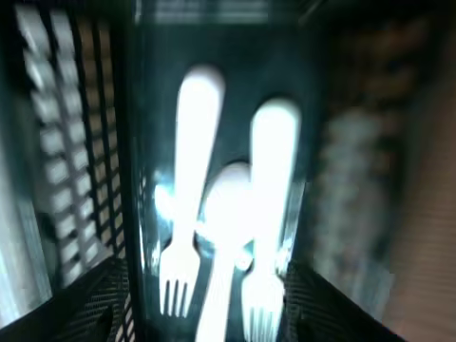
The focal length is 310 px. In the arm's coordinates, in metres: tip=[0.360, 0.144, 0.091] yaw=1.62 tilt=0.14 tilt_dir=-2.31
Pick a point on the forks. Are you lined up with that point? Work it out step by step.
Forks: at (179, 190)
Going straight down, the gripper lands at: (220, 176)
Offset right in the image ≈ -0.024 m
Offset up in the image ≈ -0.009 m
Image right, in the arm's axes = (cos(yaw), sin(yaw)) = (cos(1.62), sin(1.62)) = (-0.049, 0.999)
Image up, in the arm's axes = (-sin(yaw), cos(yaw)) = (-0.999, -0.049)
Move = offset right × image right + offset up × image up = -0.024 × (-0.049, 0.999) + (-0.009) × (-0.999, -0.049) = (0.010, -0.024) m
Target = tip + move = (0.360, 0.144) + (0.010, -0.024) = (0.370, 0.120) m
Length of the move = √(0.010² + (-0.024)²) = 0.026 m
Lined up (within 0.02 m)? 0.026 ≥ 0.02, so no
